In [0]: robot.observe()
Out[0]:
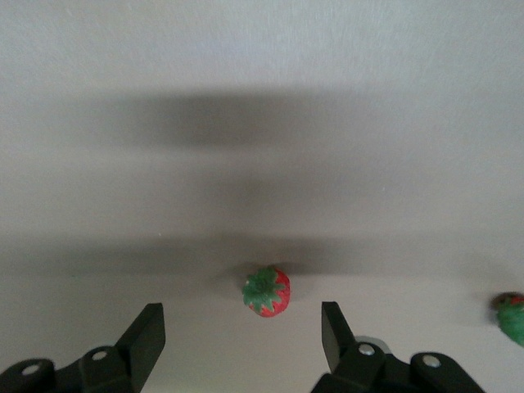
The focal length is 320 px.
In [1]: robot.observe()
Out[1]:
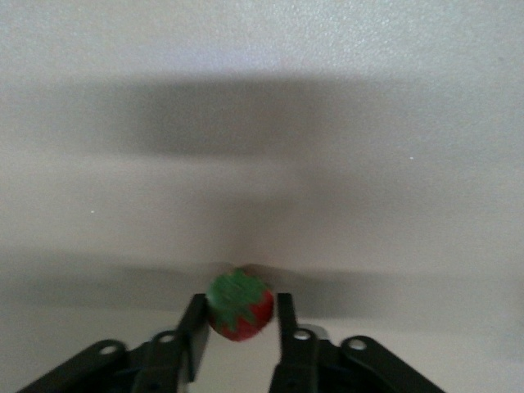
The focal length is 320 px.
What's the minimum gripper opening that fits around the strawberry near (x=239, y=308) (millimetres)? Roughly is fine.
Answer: 31 millimeters
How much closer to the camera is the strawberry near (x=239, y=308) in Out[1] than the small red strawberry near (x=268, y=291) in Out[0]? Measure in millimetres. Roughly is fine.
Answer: 65 millimeters
